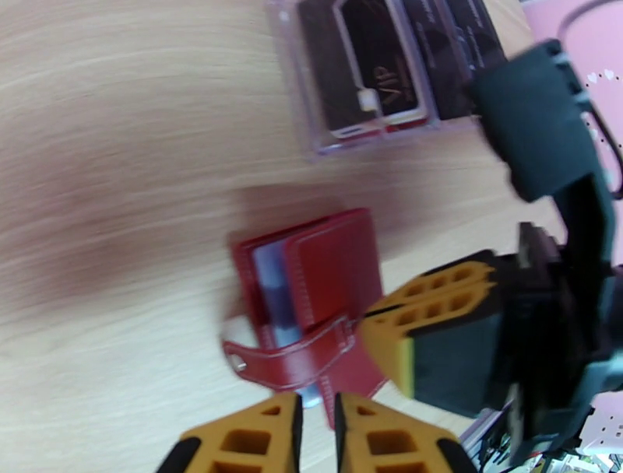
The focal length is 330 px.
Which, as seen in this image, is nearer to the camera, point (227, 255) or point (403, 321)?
point (403, 321)

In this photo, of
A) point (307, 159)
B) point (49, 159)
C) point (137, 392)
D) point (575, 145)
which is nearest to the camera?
point (575, 145)

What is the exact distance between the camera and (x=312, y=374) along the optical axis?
0.446 ft

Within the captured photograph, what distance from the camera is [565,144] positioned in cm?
6.9

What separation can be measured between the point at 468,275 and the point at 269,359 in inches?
3.71

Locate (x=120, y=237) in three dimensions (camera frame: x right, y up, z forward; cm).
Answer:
(-8.7, 0.2, 12.8)

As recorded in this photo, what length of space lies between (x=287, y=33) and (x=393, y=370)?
0.186 metres

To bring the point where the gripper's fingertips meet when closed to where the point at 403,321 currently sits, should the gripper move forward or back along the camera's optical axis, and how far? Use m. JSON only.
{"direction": "forward", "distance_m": 0.041}

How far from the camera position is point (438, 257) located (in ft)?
0.783

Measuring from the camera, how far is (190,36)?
0.134 metres

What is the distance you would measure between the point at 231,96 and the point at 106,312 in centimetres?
12.2

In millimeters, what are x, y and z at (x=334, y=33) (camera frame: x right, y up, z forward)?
(11, 113, 149)

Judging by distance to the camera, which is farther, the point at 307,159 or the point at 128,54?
the point at 307,159

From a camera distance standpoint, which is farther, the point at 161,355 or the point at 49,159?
the point at 161,355

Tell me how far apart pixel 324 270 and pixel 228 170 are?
6.6cm

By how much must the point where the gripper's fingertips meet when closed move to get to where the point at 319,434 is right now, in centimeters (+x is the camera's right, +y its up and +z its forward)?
(0.2, -8.0, 9.9)

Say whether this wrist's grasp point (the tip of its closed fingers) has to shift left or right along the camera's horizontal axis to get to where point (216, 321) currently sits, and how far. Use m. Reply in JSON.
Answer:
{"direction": "left", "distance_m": 0.051}

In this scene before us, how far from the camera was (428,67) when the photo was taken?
147 mm

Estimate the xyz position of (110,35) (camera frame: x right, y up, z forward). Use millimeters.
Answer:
(-103, 105, 111)

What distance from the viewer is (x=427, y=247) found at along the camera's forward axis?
23.0 centimetres

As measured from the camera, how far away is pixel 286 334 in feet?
0.514

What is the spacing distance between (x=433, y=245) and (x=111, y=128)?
222 millimetres

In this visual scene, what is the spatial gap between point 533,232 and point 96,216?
204mm

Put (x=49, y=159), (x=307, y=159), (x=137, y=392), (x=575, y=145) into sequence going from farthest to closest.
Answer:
(x=307, y=159), (x=137, y=392), (x=49, y=159), (x=575, y=145)

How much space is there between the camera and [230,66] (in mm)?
148

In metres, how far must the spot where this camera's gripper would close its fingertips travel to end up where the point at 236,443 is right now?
0.031

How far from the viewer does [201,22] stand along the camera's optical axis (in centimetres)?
13.6
